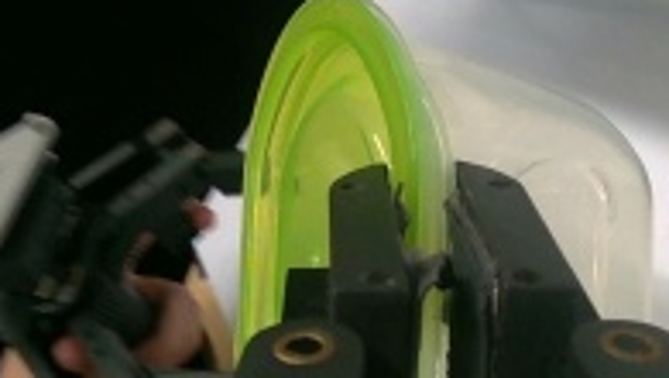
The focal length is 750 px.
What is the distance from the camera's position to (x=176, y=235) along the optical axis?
33.0 centimetres

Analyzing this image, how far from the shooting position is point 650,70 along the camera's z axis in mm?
251

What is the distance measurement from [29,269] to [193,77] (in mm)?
886

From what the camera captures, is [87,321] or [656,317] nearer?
[656,317]

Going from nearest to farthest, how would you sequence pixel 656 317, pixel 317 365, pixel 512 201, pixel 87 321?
pixel 317 365 < pixel 512 201 < pixel 656 317 < pixel 87 321

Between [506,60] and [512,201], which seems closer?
[512,201]

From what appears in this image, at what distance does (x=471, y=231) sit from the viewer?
8.9cm

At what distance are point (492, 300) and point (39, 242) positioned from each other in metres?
0.258

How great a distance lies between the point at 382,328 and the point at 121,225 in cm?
26.0

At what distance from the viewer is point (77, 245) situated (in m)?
0.315

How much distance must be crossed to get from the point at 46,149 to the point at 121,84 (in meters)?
0.875

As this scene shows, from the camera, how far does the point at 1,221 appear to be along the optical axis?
273 millimetres

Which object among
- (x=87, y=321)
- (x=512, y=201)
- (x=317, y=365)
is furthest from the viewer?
(x=87, y=321)

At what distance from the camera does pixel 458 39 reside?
1.186 feet

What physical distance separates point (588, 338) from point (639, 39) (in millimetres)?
219

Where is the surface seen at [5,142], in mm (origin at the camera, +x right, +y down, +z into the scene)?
(-128, -18, 292)

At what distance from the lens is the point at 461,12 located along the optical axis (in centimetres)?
37.2

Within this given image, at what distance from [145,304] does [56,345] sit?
6.0 centimetres

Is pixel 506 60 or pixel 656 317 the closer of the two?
pixel 656 317

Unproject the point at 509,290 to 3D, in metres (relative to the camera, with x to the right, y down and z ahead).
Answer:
(0.018, 0.010, 0.076)

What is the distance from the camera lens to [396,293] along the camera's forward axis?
0.079m

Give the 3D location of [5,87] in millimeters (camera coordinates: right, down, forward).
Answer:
(-477, -147, 1092)

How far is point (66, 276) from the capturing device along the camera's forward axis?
308 millimetres
